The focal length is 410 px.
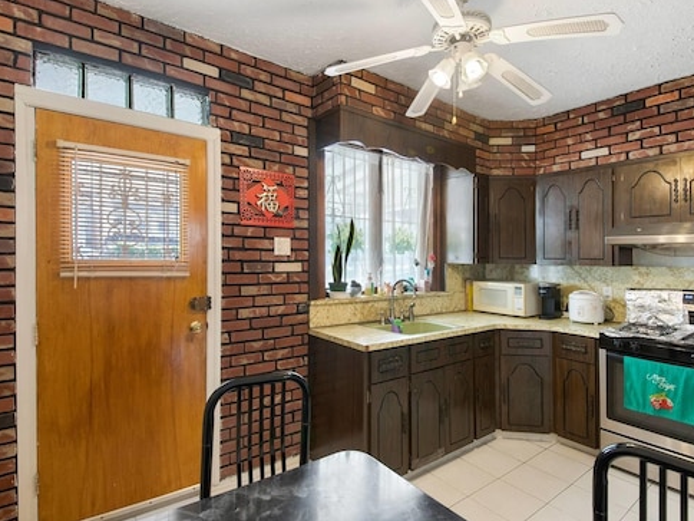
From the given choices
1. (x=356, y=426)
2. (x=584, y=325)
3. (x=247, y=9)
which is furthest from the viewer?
(x=584, y=325)

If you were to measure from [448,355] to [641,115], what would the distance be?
2.29 meters

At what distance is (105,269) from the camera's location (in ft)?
7.09

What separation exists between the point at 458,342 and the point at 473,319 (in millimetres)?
582

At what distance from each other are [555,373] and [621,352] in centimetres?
53

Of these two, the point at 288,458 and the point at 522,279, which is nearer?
the point at 288,458

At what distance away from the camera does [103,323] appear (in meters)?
2.17

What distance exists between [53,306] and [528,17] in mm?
2752

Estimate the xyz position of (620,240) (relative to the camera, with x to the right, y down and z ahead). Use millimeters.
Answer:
(2038, -150, 2946)

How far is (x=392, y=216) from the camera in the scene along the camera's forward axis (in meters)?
3.55

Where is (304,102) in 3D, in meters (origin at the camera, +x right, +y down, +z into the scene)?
(-0.28, -1.07, 2.82)

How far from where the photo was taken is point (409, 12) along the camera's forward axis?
206 cm

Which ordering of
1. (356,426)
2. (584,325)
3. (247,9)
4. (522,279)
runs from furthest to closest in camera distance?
(522,279)
(584,325)
(356,426)
(247,9)

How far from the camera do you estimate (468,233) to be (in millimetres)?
3628

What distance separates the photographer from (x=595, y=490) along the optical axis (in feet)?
3.24

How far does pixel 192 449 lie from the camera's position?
2.45 m

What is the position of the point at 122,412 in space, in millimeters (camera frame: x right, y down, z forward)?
(-1148, 782, 2237)

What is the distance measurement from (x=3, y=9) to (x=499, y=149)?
342cm

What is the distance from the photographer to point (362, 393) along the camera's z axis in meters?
2.45

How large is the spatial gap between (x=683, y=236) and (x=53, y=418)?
12.4ft

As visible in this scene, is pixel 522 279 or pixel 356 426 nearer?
pixel 356 426

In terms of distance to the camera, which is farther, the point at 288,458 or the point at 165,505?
the point at 288,458

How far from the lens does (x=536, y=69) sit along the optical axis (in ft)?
8.70
